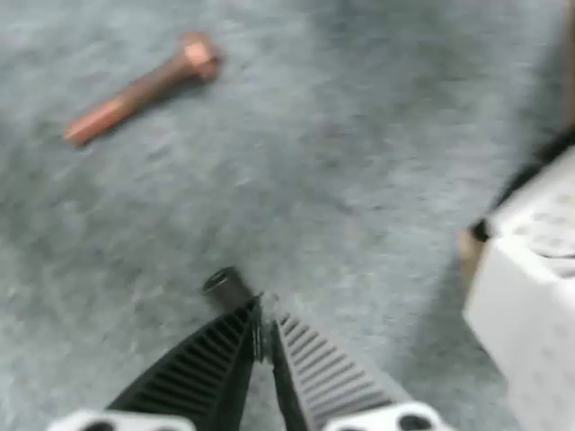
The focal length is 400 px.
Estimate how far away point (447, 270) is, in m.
0.202
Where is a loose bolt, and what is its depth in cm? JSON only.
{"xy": [145, 87], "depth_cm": 17.2}
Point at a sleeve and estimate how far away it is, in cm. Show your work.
Pixel: (225, 285)
Endpoints: (211, 301), (243, 279)
Size in pixels = √((243 − 211)² + (301 − 279)²) = 39 px
Physical size ≈ 2.1 cm
Distance from the camera = focal length × physical size ÷ size in pixels = 400 × 2.1 ÷ 39 = 21.5 cm
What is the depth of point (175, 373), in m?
0.088
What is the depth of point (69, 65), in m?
0.175
